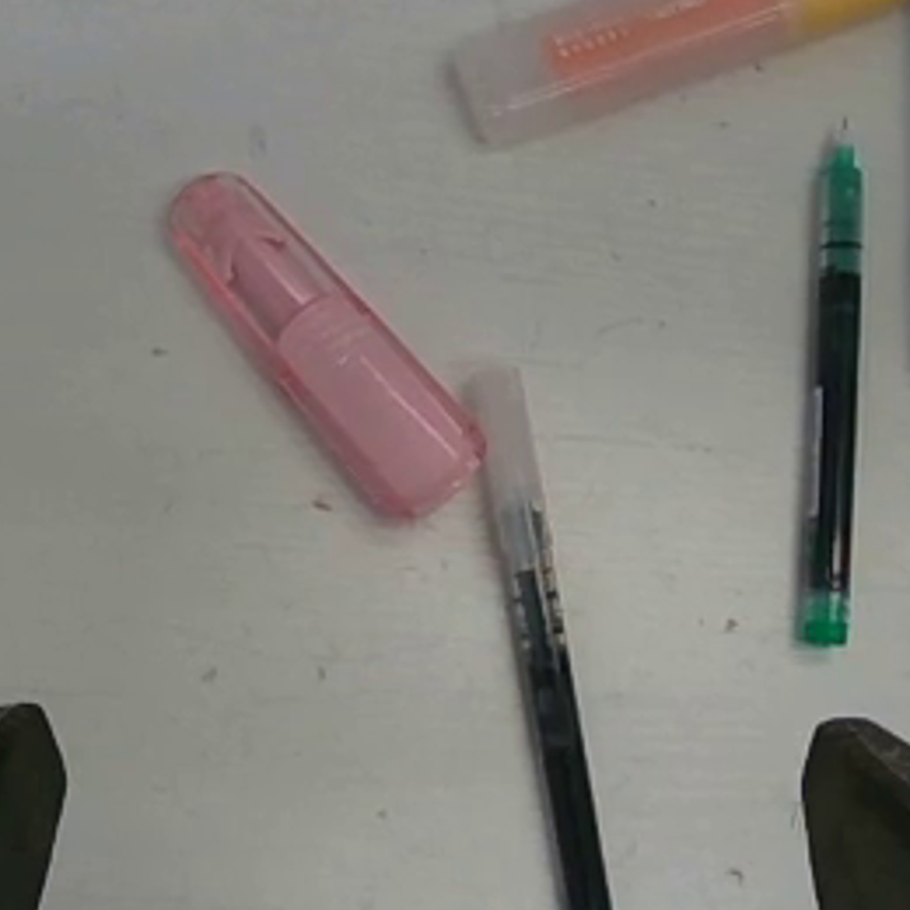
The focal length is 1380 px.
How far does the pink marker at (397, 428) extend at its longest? 0.086 m
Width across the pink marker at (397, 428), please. 0.024 m
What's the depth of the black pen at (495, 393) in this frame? 0.302 m
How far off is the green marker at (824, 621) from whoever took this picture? 0.306 m
